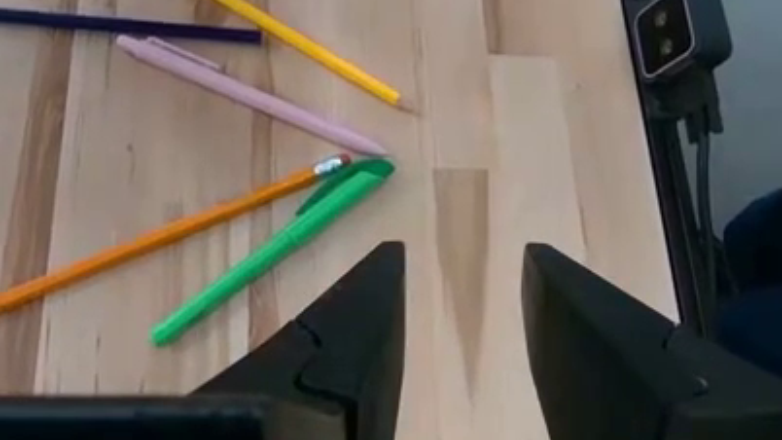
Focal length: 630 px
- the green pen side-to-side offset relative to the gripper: 8.2 centimetres to the left
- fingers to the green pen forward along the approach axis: 17.3 centimetres
